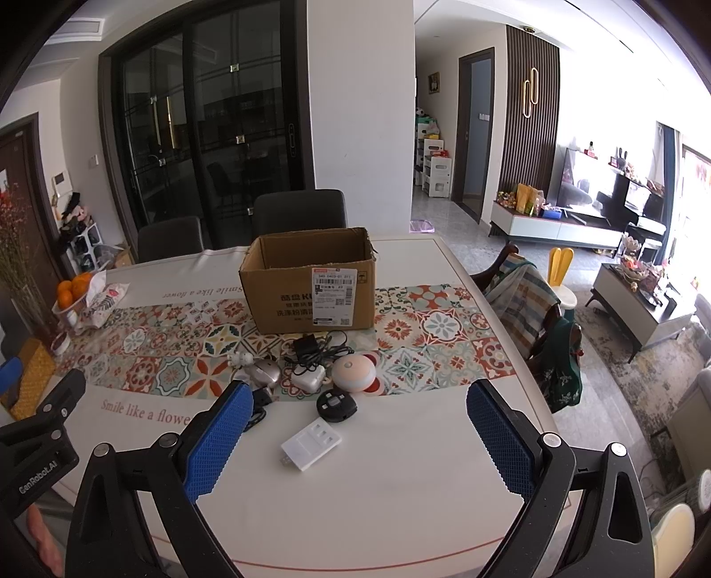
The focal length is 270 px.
Measured side to side, is the black round key fob at pixel (334,404) larger than 0.9 inches? Write 1 for yes and 0 for no.
1

Using depth, how far is the white plug block at pixel (317,438) from the black round key fob at pixel (334,404)?
2.3 inches

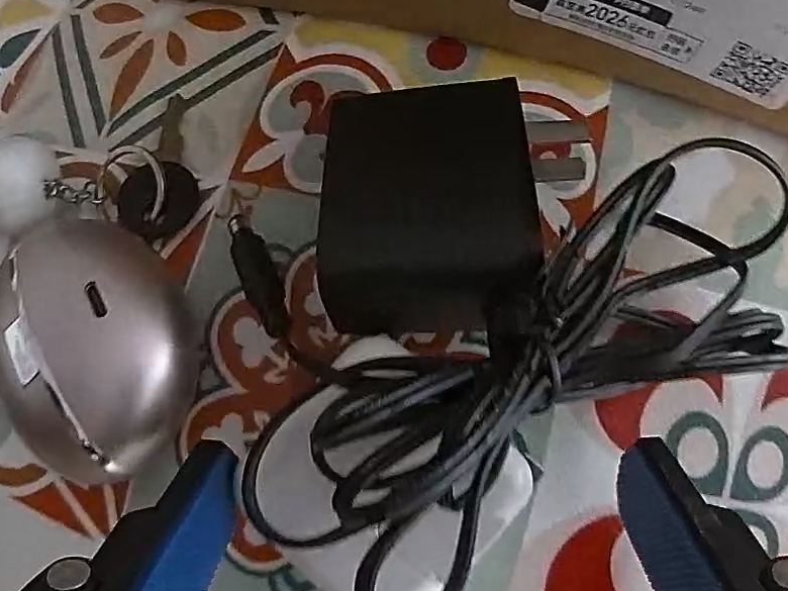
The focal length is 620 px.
Measured side to side, is the black power adapter at pixel (427,213) larger than 0.7 inches? Write 1 for yes and 0 for no.
1

